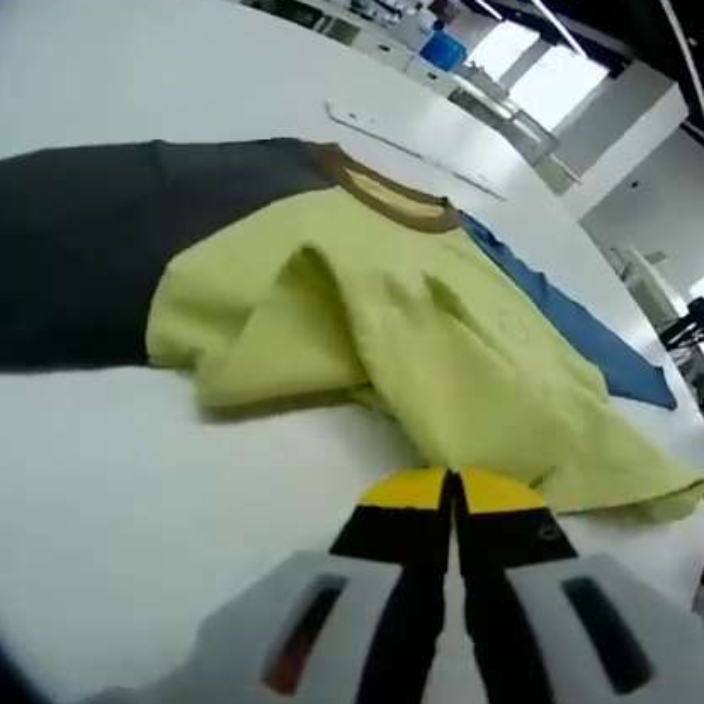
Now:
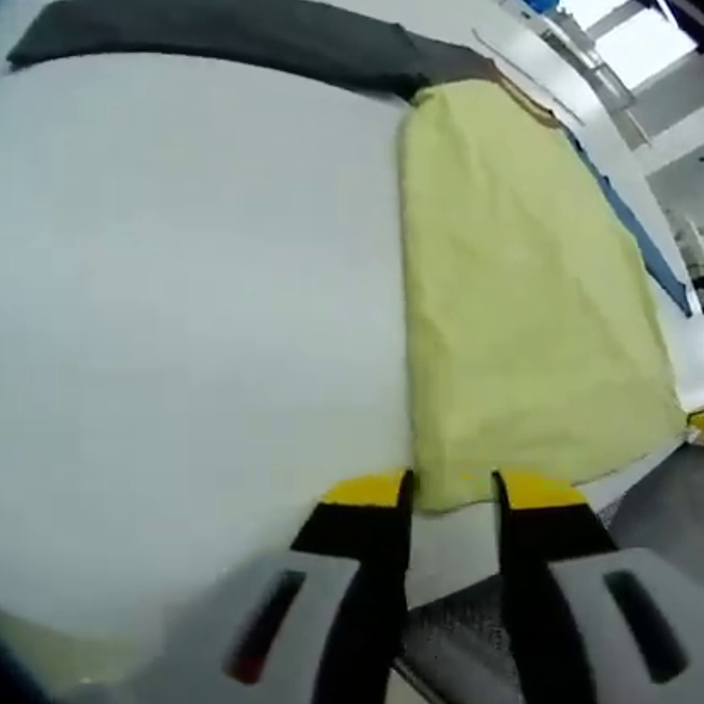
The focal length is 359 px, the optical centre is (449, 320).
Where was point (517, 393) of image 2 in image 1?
out of view
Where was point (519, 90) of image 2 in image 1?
[388, 185]
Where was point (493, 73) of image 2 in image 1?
[338, 172]
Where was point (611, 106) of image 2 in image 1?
[533, 155]
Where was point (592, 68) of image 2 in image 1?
[509, 118]
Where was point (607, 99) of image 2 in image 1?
[529, 148]
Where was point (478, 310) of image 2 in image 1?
out of view
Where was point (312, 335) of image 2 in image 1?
out of view
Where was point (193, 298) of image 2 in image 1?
out of view
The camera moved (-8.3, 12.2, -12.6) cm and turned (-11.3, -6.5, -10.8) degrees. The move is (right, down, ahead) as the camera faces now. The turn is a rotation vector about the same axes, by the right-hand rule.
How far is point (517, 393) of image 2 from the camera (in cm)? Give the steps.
Match in image 1: out of view, so can't triangulate
Depth ≈ 18.1 cm
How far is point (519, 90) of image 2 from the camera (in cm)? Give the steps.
Match in image 1: (388, 185)
Lens distortion: too large to triangulate
Depth ≈ 38.9 cm
